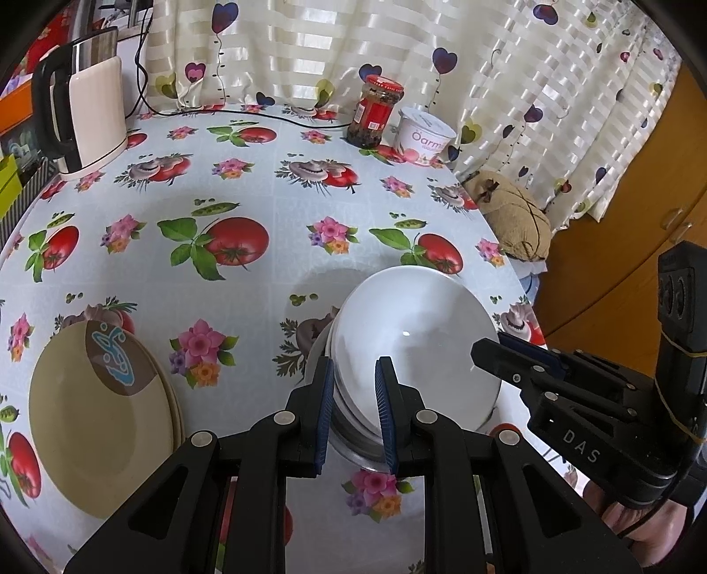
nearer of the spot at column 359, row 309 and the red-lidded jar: spot at column 359, row 309
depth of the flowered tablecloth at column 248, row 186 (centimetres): 30.1
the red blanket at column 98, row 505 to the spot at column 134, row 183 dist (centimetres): can't see any red blanket
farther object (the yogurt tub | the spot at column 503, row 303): yogurt tub
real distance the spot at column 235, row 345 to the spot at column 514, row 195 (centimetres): 73.0
